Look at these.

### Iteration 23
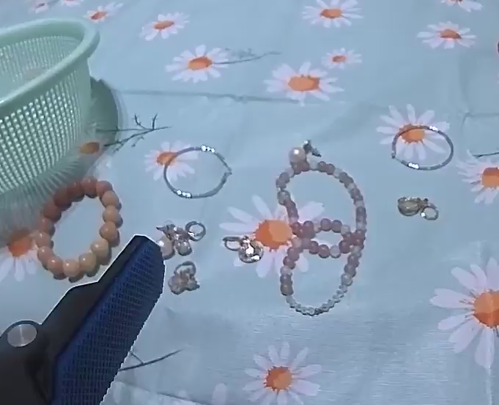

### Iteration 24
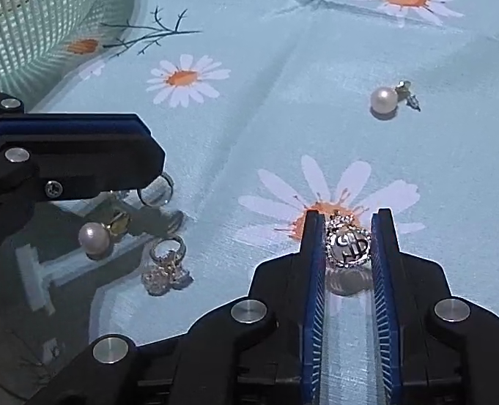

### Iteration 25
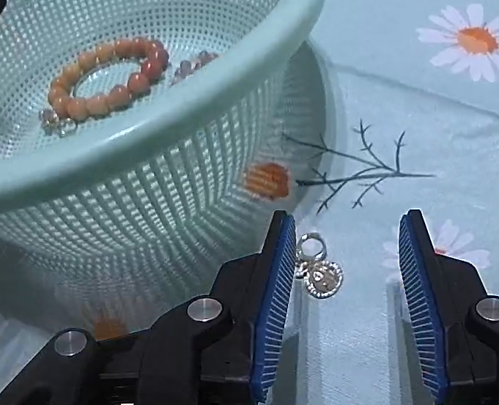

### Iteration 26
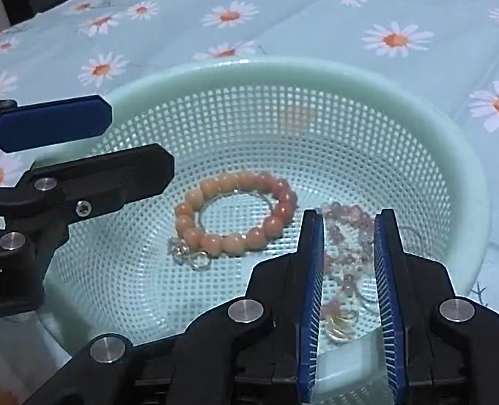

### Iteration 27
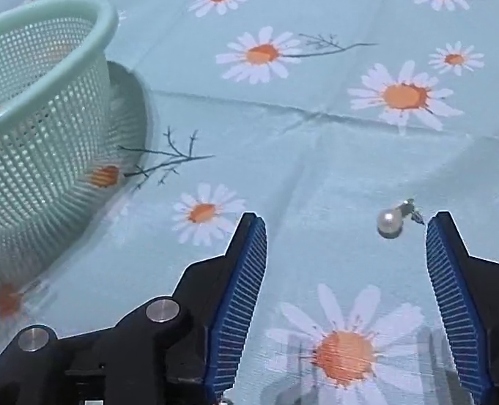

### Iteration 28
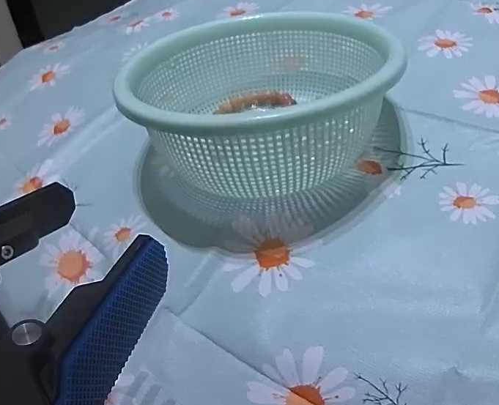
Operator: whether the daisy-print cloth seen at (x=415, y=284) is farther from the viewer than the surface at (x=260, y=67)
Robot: Nope.
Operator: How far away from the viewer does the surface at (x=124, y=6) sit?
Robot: 72 cm.
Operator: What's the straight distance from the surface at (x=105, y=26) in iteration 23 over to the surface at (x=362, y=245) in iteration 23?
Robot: I get 40 cm.
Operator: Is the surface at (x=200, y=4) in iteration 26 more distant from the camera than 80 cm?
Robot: Nope.
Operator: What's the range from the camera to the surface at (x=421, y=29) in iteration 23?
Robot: Close to 39 cm.
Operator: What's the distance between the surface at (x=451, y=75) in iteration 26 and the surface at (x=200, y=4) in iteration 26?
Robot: 29 cm or so.
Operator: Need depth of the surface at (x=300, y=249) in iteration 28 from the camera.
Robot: Roughly 28 cm.
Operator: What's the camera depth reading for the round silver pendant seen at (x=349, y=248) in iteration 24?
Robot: Somewhere near 14 cm.
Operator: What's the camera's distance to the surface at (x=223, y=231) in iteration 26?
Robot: 26 cm.
